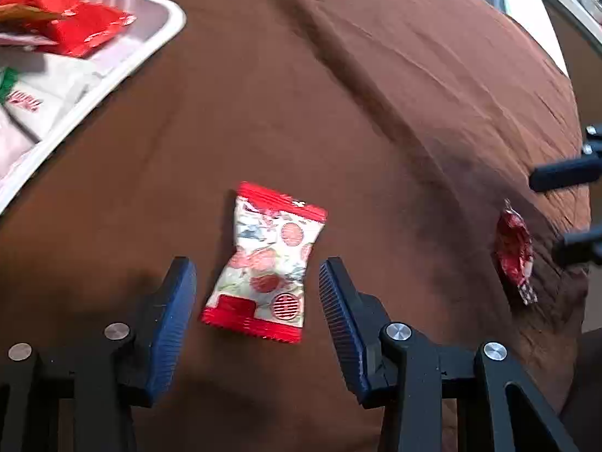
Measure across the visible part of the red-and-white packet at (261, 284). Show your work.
Physical size: about 7.8 cm
Endpoints: (249, 335), (285, 193)
Apparent size = sqrt((285 - 249)^2 + (335 - 193)^2) = 146 px
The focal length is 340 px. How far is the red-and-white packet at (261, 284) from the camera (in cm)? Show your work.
Depth = focal length * physical size / apparent size = 340 * 7.8 / 146 = 18.2 cm
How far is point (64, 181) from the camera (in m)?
0.180
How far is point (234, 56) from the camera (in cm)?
23.8
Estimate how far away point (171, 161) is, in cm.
19.3
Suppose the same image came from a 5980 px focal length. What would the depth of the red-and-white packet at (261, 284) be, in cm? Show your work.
Depth = focal length * physical size / apparent size = 5980 * 7.8 / 146 = 319.5 cm
